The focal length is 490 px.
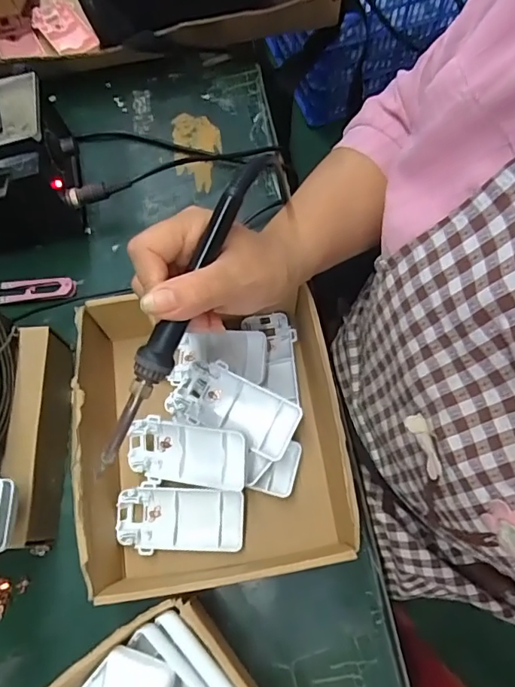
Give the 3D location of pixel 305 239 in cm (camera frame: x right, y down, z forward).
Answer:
(3.4, -7.4, 35.2)

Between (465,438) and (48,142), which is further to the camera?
(48,142)

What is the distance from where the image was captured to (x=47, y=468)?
0.381 metres

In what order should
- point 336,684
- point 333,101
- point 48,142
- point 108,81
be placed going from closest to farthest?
point 336,684 < point 48,142 < point 108,81 < point 333,101

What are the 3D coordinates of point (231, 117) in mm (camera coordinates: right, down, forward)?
(-28, -243, 530)

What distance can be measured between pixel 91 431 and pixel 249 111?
37.9cm

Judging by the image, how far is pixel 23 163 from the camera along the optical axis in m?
0.399

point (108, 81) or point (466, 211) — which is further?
point (108, 81)

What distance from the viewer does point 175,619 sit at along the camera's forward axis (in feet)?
1.017

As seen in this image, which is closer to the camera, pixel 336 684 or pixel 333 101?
pixel 336 684

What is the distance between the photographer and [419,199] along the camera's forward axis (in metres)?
0.301

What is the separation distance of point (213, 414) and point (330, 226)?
0.170 meters

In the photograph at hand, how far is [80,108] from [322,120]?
1031mm

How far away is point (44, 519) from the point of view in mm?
369

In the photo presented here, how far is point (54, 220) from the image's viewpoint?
45.3cm

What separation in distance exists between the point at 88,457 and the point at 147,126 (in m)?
0.361

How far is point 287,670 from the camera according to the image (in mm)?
352

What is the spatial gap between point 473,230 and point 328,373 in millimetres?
140

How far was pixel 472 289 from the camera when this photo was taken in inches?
10.28

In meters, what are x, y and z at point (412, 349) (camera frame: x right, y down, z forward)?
(0.098, 0.004, 0.312)

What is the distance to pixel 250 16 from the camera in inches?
20.55

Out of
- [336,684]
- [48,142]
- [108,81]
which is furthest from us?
[108,81]

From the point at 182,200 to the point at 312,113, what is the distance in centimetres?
105.1
